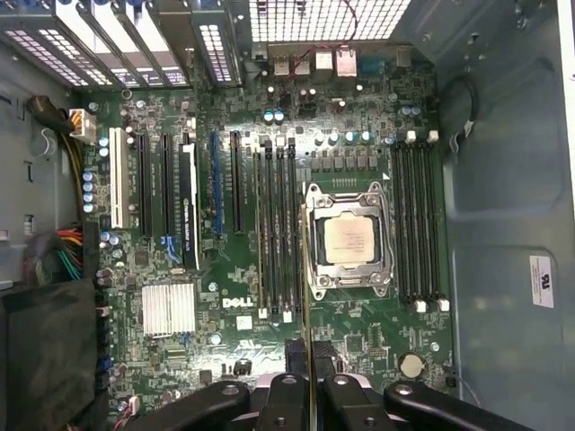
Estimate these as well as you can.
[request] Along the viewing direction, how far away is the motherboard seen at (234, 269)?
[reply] It's 12.4 inches away.
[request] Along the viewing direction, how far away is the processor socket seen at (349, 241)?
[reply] It's 12.3 inches away.
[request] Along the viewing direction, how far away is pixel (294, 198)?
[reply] It's 12.4 inches away.
